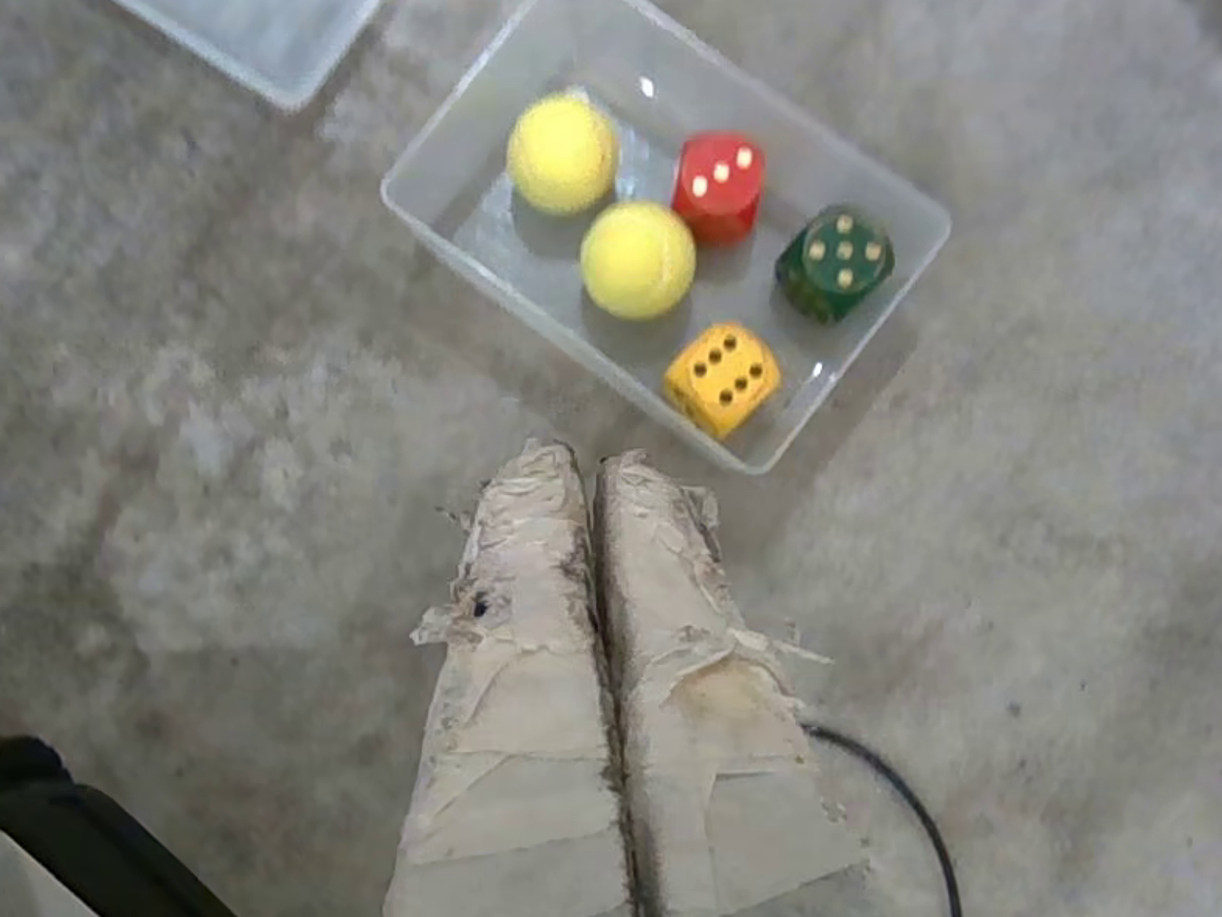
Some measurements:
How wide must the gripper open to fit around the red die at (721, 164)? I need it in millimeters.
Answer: ~47 millimeters
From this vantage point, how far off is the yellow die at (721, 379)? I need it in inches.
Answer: ~21.7 inches
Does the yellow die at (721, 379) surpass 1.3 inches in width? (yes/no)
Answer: Yes
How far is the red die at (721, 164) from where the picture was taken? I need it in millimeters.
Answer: ~561 millimeters
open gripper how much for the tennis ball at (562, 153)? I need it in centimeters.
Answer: ~6.3 centimeters
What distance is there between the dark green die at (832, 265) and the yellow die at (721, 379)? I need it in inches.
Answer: ~3.5 inches
